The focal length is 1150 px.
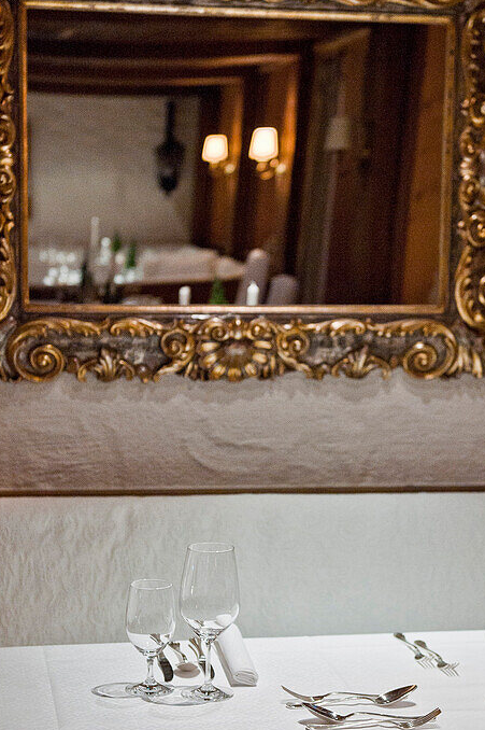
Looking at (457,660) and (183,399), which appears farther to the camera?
(183,399)

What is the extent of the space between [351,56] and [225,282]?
0.56 metres

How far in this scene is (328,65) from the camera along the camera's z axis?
251 cm

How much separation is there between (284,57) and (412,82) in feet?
0.95

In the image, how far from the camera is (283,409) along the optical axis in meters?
2.57

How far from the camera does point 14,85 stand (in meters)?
2.42

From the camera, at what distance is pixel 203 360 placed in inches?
99.3

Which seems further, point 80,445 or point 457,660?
point 80,445

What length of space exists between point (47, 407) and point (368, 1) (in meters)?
1.12

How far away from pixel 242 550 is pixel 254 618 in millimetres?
143

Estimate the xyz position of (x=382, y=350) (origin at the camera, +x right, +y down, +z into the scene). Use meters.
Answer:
(0.32, -0.03, 2.58)

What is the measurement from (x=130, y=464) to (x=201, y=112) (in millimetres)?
779

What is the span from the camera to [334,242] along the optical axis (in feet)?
8.34

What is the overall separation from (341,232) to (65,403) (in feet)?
2.34

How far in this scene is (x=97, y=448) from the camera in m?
2.52

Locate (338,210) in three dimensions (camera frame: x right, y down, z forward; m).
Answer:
(0.21, -0.34, 2.54)

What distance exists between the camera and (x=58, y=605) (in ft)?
7.66

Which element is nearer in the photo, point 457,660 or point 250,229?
point 457,660

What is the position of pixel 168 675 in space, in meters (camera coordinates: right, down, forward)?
(-0.11, 0.45, 1.67)

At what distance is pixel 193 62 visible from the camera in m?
2.48

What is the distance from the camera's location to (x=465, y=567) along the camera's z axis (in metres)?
2.46
